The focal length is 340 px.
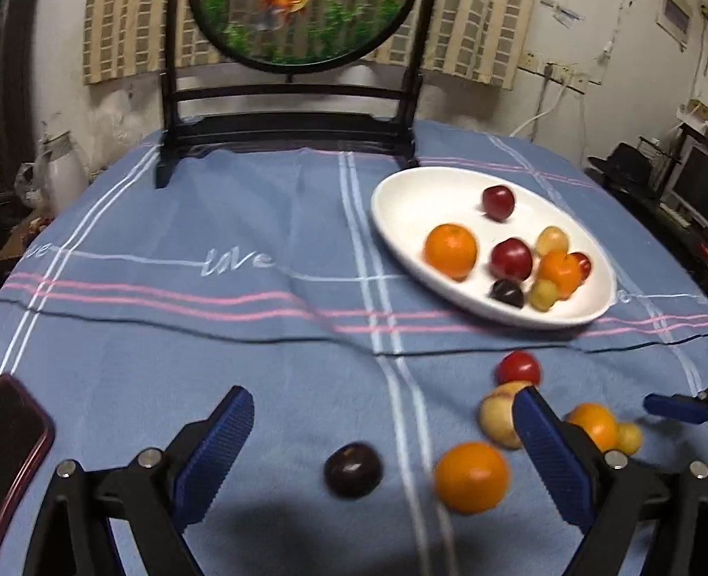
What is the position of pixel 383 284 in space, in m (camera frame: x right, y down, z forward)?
(0.023, -0.003, 0.264)

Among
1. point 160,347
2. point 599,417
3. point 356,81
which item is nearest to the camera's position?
point 599,417

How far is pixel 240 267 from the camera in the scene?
10.02 inches

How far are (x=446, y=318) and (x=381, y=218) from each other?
0.101 meters

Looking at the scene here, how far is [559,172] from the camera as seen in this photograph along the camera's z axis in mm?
514

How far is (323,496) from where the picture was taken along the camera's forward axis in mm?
146

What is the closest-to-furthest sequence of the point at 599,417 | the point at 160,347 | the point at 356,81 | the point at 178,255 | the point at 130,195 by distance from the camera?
the point at 599,417, the point at 160,347, the point at 178,255, the point at 130,195, the point at 356,81

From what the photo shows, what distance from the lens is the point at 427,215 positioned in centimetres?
34.3

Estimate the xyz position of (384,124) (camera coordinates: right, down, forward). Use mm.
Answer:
(40, -236, 447)

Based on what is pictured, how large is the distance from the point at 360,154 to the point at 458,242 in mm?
285

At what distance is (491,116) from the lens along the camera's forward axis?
3.386 feet

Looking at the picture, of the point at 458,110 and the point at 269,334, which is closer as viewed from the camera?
the point at 269,334

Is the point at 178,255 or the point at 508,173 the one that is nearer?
the point at 178,255

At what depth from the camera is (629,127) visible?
3.277 ft

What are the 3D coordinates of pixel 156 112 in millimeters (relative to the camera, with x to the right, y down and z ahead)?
(-700, -607, 914)

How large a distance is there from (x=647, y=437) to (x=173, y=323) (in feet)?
1.196

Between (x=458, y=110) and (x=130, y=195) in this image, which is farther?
(x=458, y=110)

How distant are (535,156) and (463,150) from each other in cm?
17.3

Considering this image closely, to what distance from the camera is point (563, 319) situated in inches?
8.14

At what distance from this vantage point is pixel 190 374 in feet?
0.618

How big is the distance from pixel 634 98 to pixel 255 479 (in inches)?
68.06

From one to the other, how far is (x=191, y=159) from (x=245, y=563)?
46.8 centimetres

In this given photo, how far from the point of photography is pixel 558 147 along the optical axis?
1.093 m
